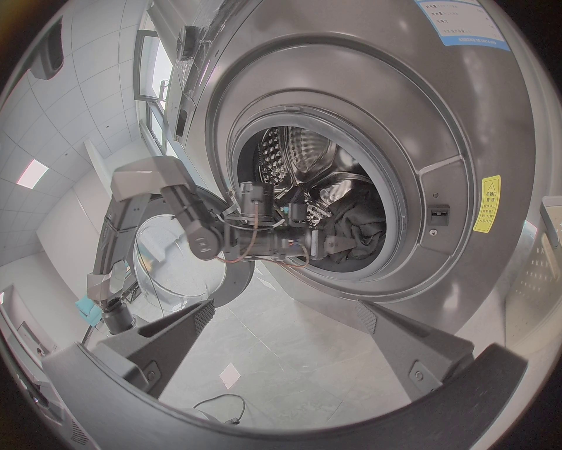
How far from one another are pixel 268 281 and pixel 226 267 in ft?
1.56

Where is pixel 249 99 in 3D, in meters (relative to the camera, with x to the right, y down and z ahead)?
(-0.041, -0.156, 0.155)

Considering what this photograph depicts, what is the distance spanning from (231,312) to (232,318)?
0.05 m

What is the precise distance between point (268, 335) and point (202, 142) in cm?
70.0

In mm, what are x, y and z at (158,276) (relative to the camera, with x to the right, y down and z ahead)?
(-393, 165, 388)

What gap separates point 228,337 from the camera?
610mm

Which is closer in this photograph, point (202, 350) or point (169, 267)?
point (169, 267)

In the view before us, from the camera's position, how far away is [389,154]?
107mm

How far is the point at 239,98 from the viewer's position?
160 mm

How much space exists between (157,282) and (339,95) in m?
0.62

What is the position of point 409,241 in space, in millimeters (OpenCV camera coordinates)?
(144, 20, 140)

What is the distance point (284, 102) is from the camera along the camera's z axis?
5.33 inches

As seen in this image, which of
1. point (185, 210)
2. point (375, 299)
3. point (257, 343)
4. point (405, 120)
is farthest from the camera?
point (257, 343)

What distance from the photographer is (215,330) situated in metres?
0.68

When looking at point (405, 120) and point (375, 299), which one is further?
point (375, 299)

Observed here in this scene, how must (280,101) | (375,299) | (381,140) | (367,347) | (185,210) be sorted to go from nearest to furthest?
(381,140) < (280,101) < (185,210) < (375,299) < (367,347)

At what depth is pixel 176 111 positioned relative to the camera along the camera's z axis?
0.24 meters

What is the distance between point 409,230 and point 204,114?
1.122ft

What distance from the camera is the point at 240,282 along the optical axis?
17.35 inches

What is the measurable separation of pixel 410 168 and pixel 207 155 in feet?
1.16

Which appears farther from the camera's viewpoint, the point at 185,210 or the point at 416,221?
the point at 185,210

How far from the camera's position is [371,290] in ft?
0.78

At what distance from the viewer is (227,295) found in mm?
456
